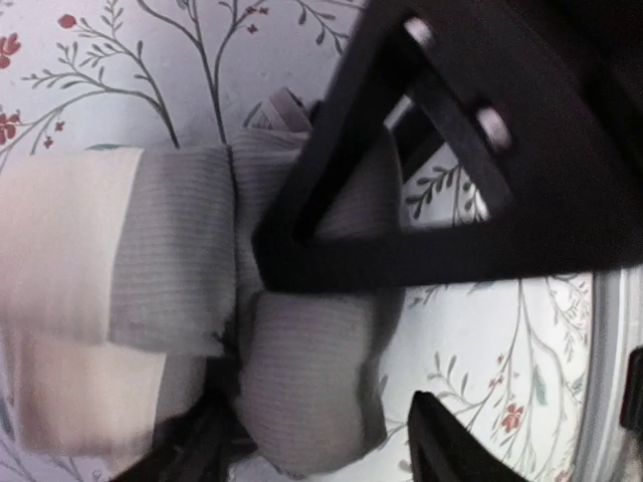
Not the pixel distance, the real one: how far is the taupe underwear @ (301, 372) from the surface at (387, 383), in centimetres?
Estimated: 5.5 cm.
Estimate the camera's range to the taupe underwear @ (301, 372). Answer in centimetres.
Estimated at 7.1 cm.
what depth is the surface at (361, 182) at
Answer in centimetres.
Somewhere near 7.6 cm.
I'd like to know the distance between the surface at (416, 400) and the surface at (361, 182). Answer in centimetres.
It's about 6.7 cm.
